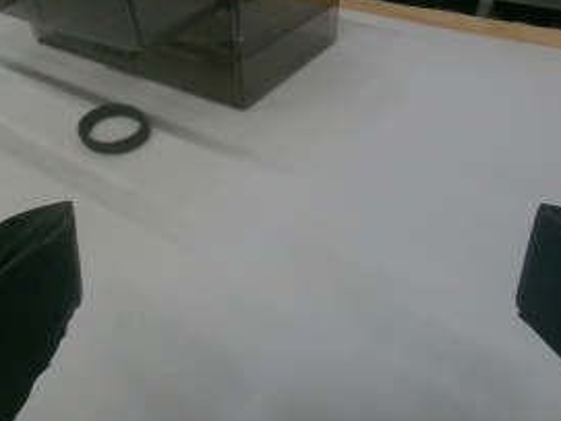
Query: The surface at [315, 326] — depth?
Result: ~0.180 m.
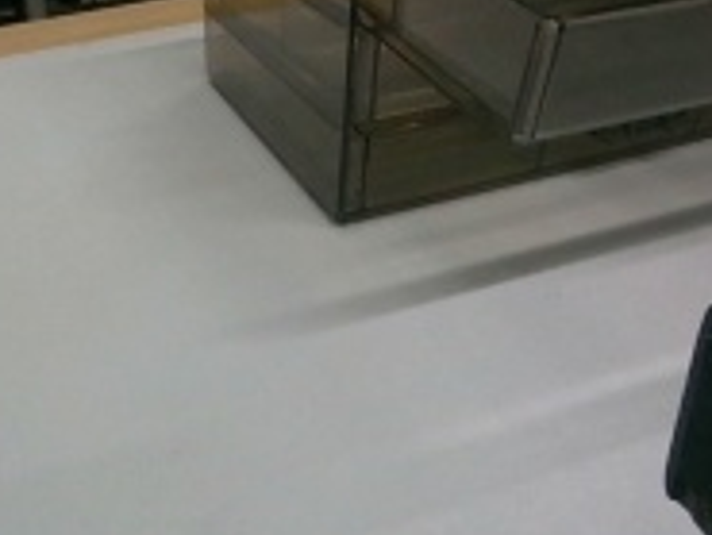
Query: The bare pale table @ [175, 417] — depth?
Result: ~0.221 m.
